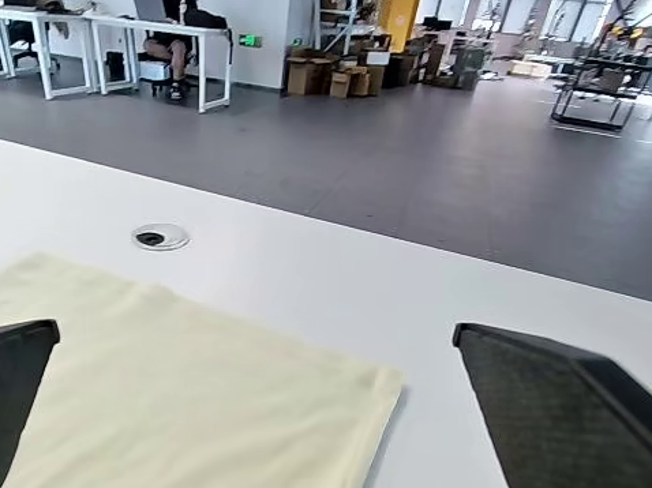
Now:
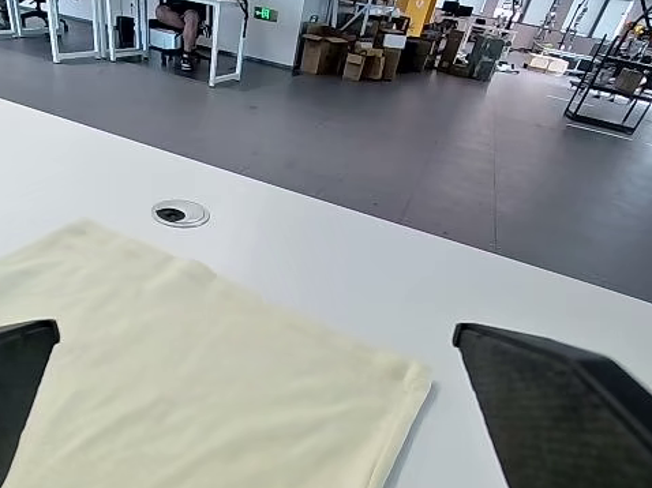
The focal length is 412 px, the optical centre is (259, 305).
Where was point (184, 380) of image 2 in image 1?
[155, 404]
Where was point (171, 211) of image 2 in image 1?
[151, 236]
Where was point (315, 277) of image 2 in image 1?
[292, 292]
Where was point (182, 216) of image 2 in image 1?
[161, 239]
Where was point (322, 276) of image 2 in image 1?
[299, 290]
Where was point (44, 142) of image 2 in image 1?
[25, 176]
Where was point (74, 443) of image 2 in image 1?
[38, 475]
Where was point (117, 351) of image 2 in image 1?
[88, 378]
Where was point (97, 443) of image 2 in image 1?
[62, 474]
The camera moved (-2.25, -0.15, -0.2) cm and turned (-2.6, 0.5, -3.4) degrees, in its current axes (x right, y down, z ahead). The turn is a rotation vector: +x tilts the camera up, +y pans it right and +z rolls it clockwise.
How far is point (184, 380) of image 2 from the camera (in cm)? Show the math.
Same point in image 1: (155, 404)
Lens distortion: small
Corrected for the turn = (155, 404) rotated by (2.6, -0.5, 3.4) degrees = (147, 378)
Disparity in x = 147 - 184 = -37 px
Pixels from centre = 147 - 259 = -112 px
Depth = (focal length * move right - pixels from centre * move ahead) / disparity = (412 * (-2.25) - (-112) * (-0.2)) / (-37) = (-927 - 22.4) / (-37) = -949.4 / (-37) = 25.7 cm
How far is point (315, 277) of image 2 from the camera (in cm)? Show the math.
Same point in image 1: (292, 292)
Lens distortion: small
Corrected for the turn = (292, 292) rotated by (2.6, -0.5, 3.4) degrees = (290, 275)
Disparity in x = 290 - 315 = -25 px
Pixels from centre = 290 - 259 = 31 px
Depth = (focal length * move right - pixels from centre * move ahead) / disparity = (412 * (-2.25) - 31 * (-0.2)) / (-25) = (-927 - (-6.2)) / (-25) = -920.8 / (-25) = 36.8 cm
